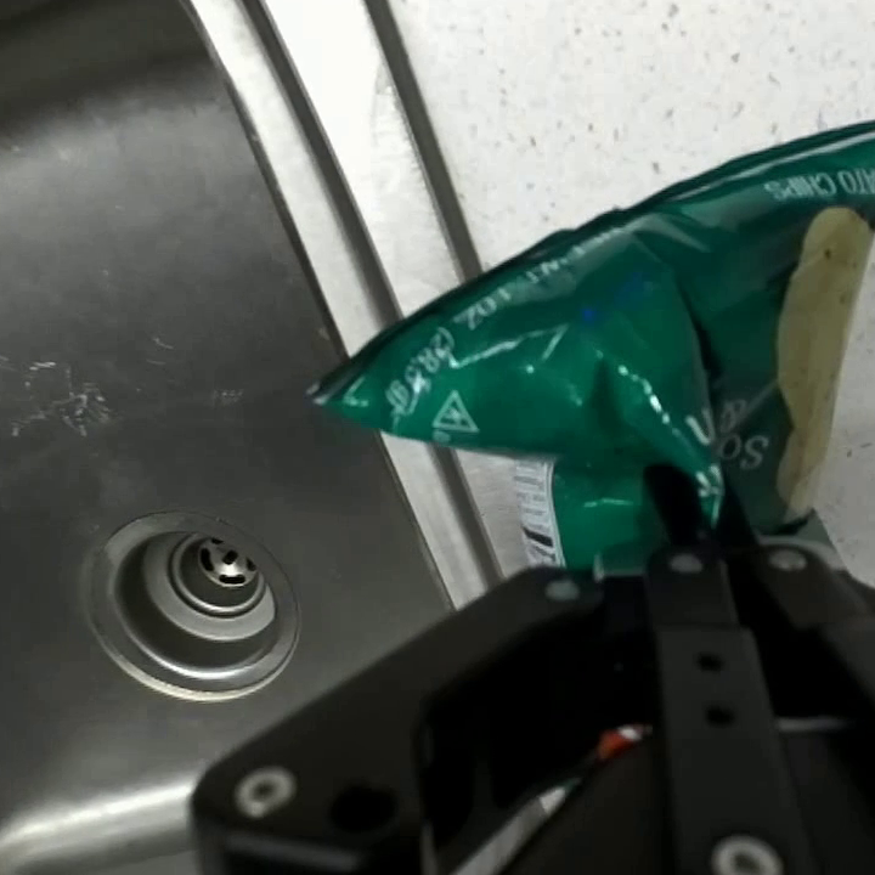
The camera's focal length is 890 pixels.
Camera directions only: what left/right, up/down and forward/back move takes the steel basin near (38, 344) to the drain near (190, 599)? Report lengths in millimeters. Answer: right 38 mm, down 139 mm, forward 91 mm
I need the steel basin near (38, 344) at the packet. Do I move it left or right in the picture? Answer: right
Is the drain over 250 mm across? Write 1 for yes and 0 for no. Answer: 0
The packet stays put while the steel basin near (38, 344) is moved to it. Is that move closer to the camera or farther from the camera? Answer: closer
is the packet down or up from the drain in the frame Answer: up
